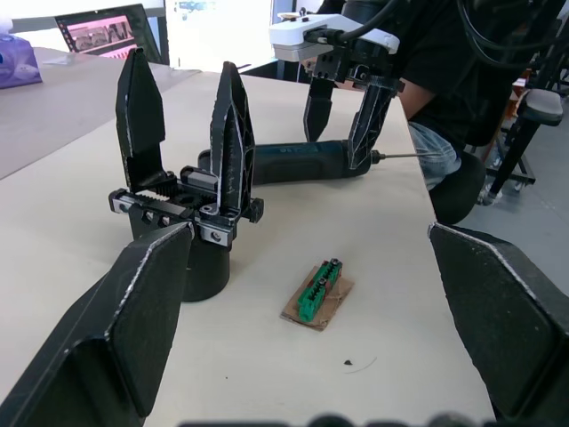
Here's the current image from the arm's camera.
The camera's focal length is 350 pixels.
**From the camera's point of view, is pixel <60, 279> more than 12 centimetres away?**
Yes

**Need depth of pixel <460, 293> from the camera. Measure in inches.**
3.3 inches

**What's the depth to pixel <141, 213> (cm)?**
18.2 centimetres

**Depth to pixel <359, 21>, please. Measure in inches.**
10.0 inches

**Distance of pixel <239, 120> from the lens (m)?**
0.165 metres

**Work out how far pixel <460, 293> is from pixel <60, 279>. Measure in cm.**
23.4 centimetres

